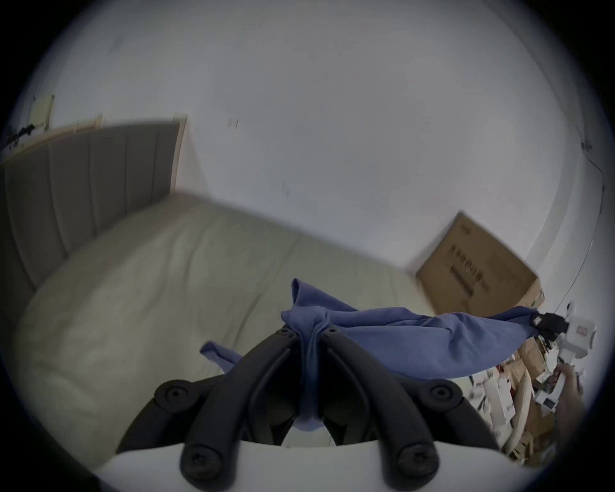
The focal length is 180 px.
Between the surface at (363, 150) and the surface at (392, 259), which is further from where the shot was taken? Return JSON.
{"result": "surface at (392, 259)"}
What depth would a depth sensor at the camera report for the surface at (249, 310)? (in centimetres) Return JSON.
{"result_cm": 41.5}
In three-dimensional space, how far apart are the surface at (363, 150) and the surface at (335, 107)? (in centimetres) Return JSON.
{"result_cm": 22.2}
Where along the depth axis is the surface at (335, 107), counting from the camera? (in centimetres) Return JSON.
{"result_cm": 60.3}
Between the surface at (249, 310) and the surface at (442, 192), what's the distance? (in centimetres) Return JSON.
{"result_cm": 101.6}
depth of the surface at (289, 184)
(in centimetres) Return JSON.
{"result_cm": 78.5}
